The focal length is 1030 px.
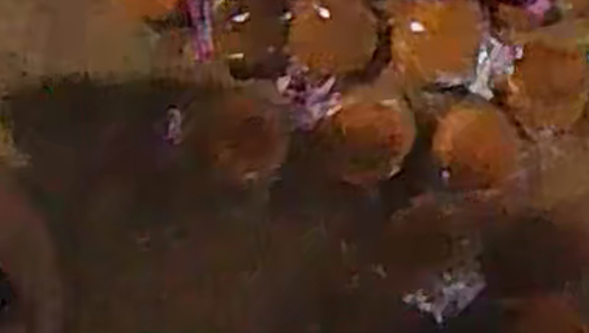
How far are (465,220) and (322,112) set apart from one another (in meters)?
0.153

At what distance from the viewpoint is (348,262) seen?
899 millimetres

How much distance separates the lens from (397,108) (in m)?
0.897

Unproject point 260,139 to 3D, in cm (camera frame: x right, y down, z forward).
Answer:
(-2.9, -2.3, 88.8)

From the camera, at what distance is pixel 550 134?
3.011 ft

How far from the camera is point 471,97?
0.904 m

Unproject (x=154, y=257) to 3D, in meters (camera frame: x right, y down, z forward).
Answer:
(-0.121, 0.078, 0.892)

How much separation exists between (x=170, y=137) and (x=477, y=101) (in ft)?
0.876

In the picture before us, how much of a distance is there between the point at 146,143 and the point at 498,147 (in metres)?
0.303

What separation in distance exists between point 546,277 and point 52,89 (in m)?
0.453

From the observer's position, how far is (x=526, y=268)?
0.908m

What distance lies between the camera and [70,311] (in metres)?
0.890

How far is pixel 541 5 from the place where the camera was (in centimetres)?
91.9

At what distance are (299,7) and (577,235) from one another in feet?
1.028

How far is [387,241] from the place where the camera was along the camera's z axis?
89.9 centimetres

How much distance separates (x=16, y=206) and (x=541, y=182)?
17.91 inches

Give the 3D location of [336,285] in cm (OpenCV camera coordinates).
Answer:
(3.5, 10.2, 89.9)

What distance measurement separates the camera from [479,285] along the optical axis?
900mm
